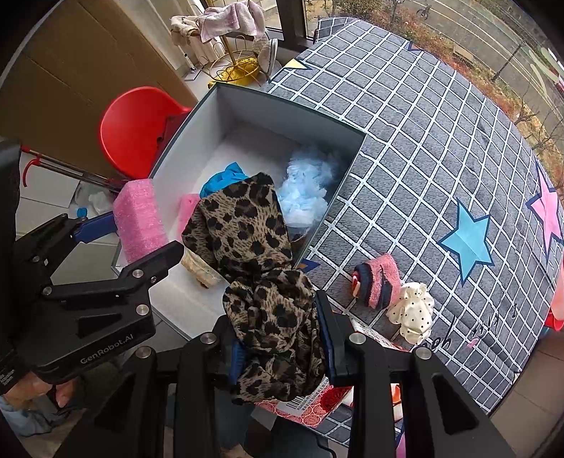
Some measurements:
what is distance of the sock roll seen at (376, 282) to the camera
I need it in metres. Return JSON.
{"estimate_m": 0.227}
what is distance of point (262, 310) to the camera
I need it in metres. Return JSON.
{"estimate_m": 0.082}
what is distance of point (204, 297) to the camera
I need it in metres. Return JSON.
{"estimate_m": 0.300}
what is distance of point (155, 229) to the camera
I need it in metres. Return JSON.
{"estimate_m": 0.144}
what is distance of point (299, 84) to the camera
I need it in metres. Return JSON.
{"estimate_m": 0.325}
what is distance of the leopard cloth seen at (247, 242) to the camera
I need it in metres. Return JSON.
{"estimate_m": 0.093}
